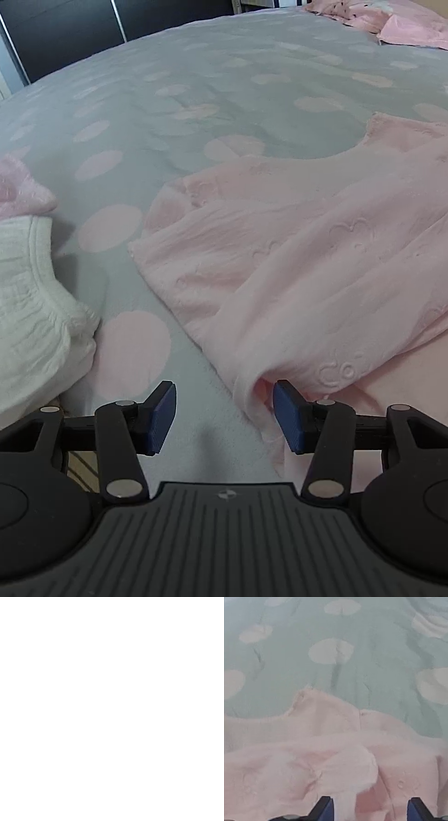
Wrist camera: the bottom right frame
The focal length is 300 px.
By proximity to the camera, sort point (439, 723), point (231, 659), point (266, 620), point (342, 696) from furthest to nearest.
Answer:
point (266, 620)
point (231, 659)
point (342, 696)
point (439, 723)

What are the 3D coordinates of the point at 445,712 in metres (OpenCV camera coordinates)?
(0.128, 0.003, 0.338)

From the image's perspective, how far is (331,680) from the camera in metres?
0.42

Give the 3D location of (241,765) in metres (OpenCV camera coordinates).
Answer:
(-0.084, 0.048, 0.252)

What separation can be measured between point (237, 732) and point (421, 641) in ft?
0.98

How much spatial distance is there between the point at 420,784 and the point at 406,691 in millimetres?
183

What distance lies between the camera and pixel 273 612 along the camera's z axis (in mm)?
624

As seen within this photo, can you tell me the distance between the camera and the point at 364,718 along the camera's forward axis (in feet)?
1.04

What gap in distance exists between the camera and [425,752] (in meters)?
0.24

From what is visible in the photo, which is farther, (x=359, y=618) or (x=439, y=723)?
(x=359, y=618)

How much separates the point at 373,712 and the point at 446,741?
0.281 ft

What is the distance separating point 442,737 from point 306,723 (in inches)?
6.30

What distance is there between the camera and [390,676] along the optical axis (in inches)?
15.81

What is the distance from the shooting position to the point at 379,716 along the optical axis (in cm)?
32.0

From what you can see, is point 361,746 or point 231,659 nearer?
point 361,746

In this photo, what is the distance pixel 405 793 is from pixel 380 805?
0.02 meters

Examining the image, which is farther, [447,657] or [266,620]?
[266,620]

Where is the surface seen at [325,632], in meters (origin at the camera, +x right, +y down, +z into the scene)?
(-0.020, -0.133, 0.515)

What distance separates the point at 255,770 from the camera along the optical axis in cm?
24.9

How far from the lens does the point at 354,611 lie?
55.3 centimetres

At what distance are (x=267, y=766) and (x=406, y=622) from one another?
0.36 meters

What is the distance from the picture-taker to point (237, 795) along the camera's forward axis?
9.46 inches

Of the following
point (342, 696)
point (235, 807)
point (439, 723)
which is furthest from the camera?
point (342, 696)
